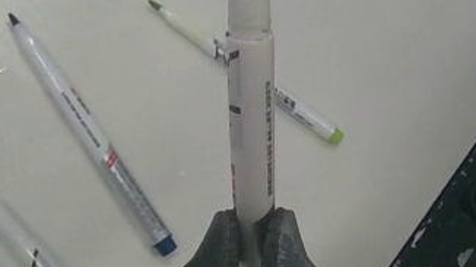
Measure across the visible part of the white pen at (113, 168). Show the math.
Real size ≈ 13.3 cm
Edge pixels: (9, 16), (170, 251)
Size in pixels = √((170 − 9)² + (251 − 16)²) = 285 px
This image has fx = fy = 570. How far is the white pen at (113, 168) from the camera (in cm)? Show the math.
Depth = focal length × real size ÷ size in pixels = 570 × 13.3 ÷ 285 = 26.6 cm
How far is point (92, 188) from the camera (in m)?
0.263
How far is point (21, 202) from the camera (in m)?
0.245
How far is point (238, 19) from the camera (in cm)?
11.5
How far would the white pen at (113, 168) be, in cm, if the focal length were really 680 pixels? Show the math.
Depth = focal length × real size ÷ size in pixels = 680 × 13.3 ÷ 285 = 31.7 cm
